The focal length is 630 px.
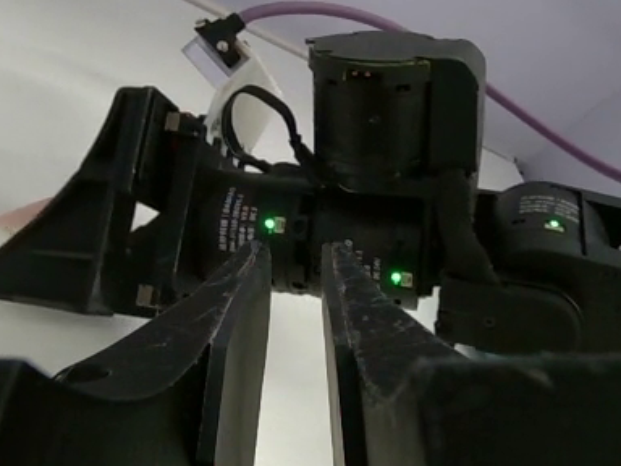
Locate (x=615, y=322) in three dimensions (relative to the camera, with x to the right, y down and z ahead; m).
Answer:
(0.114, 0.033, 0.237)

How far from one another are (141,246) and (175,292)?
0.03m

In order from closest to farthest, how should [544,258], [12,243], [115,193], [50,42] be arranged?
[544,258], [115,193], [12,243], [50,42]

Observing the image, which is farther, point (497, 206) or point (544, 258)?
point (497, 206)

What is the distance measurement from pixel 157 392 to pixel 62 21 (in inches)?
20.11

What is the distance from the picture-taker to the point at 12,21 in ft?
1.52

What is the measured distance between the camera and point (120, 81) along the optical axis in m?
0.50

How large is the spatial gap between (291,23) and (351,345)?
692 mm

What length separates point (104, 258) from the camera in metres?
0.26

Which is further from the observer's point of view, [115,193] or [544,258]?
[115,193]

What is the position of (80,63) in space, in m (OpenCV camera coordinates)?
(-0.179, -0.131, 0.483)

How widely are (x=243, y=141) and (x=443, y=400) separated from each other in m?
0.32

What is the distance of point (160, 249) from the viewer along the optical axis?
0.28 metres

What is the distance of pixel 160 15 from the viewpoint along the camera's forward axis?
1.954 feet

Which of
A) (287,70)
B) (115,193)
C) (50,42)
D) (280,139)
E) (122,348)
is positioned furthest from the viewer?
(287,70)

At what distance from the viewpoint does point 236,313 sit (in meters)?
0.10

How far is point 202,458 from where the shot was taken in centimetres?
7.5

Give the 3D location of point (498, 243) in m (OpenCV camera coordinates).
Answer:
(0.074, 0.004, 0.248)

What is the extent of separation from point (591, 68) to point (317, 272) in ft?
2.59

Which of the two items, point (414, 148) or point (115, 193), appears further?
point (115, 193)

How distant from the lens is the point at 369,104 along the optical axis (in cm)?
23.2

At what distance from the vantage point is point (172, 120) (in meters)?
0.28

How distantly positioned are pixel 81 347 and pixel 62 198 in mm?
108
